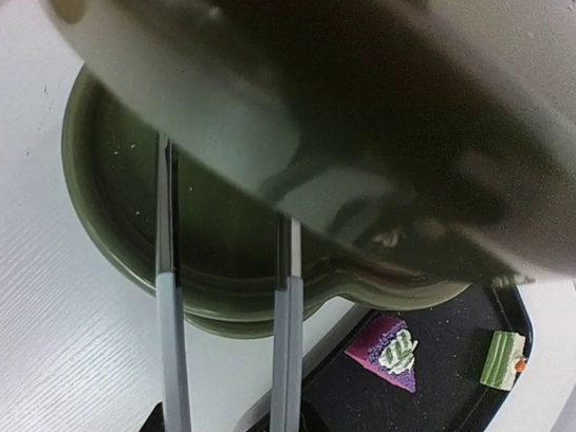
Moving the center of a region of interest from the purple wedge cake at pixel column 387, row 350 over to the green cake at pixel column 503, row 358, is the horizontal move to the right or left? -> Right
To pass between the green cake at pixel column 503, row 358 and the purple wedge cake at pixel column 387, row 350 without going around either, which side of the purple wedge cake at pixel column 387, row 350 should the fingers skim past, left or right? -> Right
